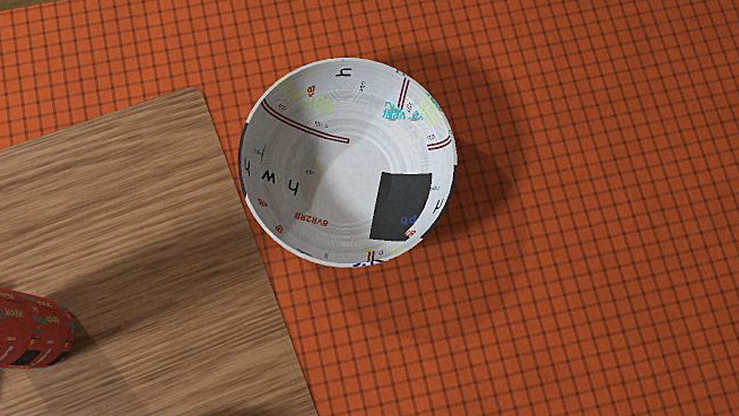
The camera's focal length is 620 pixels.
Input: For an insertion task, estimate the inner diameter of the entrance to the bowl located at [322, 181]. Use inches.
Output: 6
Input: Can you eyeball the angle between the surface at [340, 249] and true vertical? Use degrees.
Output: 48
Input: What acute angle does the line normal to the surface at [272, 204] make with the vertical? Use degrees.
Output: 43
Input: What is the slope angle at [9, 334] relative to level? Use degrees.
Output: 90
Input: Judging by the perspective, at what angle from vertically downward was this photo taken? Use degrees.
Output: 15
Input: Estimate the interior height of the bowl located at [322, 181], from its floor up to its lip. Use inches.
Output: 2
